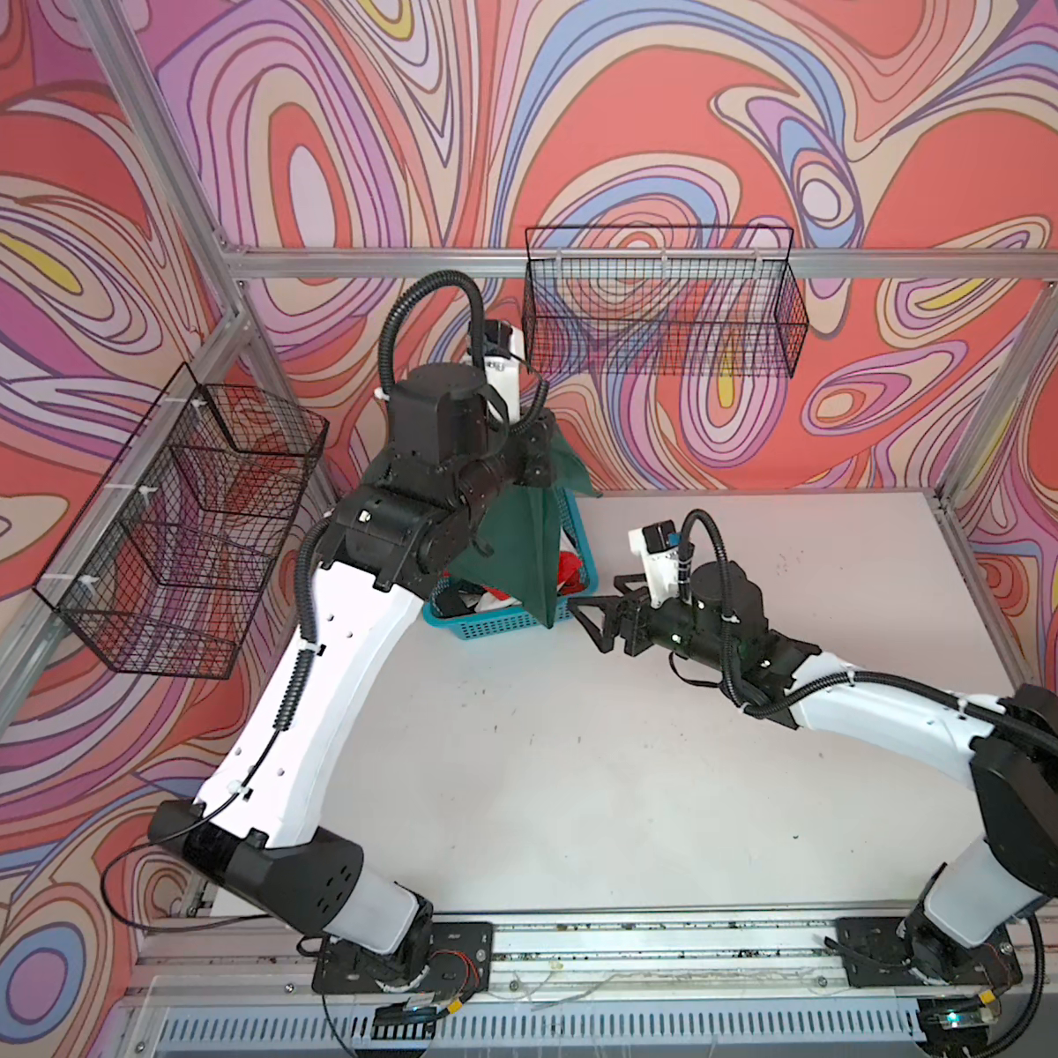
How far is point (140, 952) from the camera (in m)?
0.751
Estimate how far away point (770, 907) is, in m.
0.797
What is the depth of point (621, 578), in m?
0.828
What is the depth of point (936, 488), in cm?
129.0
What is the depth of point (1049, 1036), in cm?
69.3
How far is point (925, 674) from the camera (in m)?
1.003
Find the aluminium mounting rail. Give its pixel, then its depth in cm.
(748, 989), 72.9 cm
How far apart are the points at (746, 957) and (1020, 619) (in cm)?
71.4
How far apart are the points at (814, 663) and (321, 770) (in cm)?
43.5
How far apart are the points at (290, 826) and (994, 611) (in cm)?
113.5
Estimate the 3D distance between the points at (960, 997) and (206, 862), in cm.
78.7
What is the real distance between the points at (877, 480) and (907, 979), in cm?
86.7
